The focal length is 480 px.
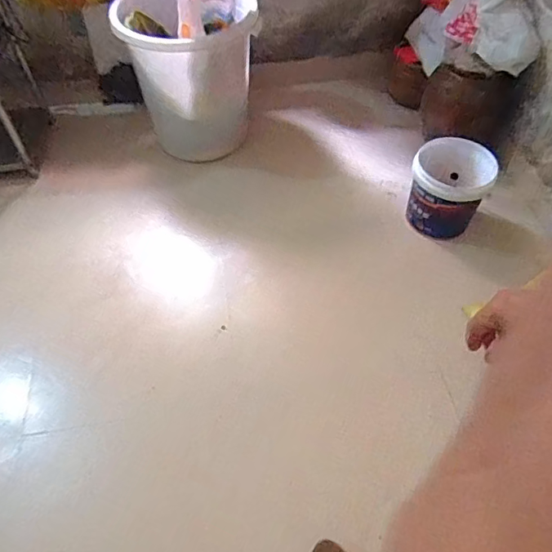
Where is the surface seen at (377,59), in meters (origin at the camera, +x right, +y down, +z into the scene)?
(0.454, -0.969, 2.138)

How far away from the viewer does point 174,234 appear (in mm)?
1766

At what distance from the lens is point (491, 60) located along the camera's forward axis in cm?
165.1

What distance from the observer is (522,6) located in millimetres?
1531

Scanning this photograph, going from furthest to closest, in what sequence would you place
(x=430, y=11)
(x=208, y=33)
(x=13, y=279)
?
1. (x=430, y=11)
2. (x=13, y=279)
3. (x=208, y=33)

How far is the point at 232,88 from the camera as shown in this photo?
5.415ft

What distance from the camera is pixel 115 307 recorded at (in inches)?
62.53

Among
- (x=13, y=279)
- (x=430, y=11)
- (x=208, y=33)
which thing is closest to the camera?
(x=208, y=33)

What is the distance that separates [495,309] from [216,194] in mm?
1448

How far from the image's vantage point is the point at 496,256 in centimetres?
166.2

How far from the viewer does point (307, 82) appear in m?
2.279

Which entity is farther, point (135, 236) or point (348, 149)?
point (348, 149)

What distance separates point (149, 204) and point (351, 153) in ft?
2.810

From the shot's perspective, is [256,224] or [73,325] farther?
[256,224]

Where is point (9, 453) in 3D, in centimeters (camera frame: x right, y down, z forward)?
(-74.7, 49.7, 134.0)

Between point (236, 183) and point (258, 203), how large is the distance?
115mm

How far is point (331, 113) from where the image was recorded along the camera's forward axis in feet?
7.840

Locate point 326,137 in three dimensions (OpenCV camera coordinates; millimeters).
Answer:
(212, -585, 2021)

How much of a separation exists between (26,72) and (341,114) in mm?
1406

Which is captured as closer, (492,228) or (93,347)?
(93,347)

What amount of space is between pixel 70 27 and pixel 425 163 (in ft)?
4.609

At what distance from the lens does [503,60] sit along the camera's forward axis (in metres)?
1.644

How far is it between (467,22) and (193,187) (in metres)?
1.108
